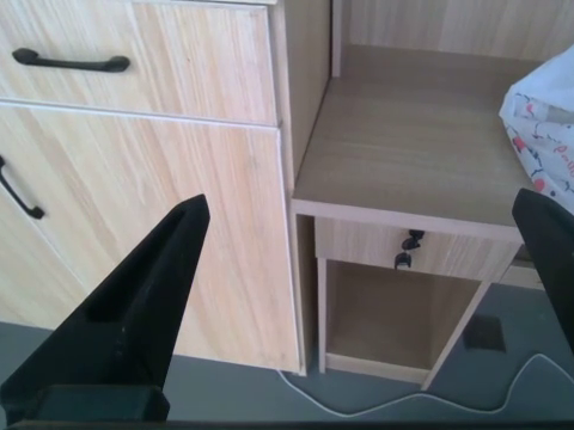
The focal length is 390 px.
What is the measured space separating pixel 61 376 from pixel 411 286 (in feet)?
3.51

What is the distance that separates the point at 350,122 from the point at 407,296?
1.929ft

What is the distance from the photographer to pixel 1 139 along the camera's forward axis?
0.59m

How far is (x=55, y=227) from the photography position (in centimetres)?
74.5

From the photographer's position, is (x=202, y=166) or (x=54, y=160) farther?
(x=54, y=160)

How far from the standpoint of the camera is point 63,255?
0.82 meters

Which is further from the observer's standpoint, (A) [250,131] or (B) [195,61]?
(A) [250,131]

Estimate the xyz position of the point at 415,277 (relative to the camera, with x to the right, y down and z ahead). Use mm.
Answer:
(360, 177, 1071)

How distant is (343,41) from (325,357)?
2.369ft

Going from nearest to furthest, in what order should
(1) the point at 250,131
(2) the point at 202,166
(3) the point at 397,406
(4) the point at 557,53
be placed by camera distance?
(1) the point at 250,131
(2) the point at 202,166
(4) the point at 557,53
(3) the point at 397,406

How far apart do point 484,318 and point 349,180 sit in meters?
0.85

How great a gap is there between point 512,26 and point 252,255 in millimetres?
639

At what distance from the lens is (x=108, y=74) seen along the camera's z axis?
463 millimetres

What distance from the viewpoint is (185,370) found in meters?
1.10

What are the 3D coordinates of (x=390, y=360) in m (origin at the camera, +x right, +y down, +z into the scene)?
(0.256, 0.360, 0.946)

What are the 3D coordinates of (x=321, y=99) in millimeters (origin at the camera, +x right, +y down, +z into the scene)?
(59, -196, 674)

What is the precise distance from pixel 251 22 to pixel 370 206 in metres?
0.26

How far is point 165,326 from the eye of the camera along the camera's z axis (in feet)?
0.33

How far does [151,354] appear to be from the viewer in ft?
0.30

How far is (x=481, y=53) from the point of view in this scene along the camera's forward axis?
755 mm

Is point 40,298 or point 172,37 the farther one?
point 40,298

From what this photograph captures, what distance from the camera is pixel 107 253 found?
772 millimetres

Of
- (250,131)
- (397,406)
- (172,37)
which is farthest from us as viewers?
(397,406)
